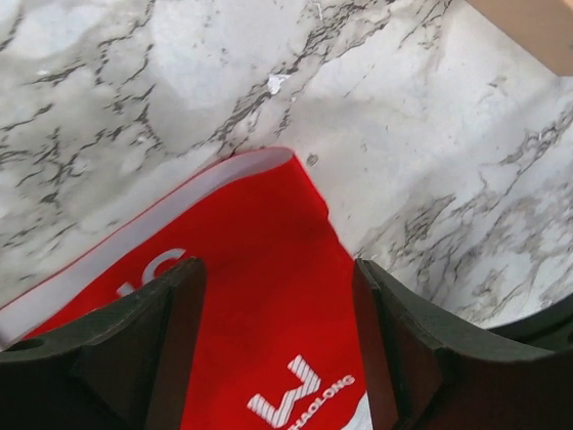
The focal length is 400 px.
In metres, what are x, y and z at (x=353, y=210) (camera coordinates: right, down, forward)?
(0.034, -0.002, 0.200)

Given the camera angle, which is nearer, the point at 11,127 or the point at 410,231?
the point at 11,127

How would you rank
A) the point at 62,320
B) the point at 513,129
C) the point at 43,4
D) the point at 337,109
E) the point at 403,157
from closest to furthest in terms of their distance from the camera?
the point at 43,4, the point at 62,320, the point at 337,109, the point at 403,157, the point at 513,129

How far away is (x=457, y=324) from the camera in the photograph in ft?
0.27

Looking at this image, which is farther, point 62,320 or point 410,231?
point 410,231

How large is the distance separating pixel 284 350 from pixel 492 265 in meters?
0.16

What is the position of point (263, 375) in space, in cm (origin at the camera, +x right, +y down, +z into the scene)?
(-1.2, 8.1, 20.2)

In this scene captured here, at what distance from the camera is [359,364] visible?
0.23 meters

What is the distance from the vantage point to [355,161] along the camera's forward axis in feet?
0.63

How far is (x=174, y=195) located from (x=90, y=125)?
38 millimetres

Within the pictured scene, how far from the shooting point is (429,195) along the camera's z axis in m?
0.22

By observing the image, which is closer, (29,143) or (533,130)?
(29,143)

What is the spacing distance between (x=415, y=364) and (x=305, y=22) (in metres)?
0.14

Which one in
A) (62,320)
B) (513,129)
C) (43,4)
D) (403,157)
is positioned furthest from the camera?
(513,129)

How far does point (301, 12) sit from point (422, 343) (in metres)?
0.14

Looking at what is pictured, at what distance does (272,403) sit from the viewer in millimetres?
211

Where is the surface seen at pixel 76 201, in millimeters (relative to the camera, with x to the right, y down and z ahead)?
(-74, -5, 142)

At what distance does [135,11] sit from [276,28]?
0.05 metres

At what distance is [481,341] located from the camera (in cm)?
7.1

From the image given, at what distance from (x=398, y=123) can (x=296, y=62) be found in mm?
63

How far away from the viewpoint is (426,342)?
0.07m

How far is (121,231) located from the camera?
152 mm

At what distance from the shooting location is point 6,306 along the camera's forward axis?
0.14 m
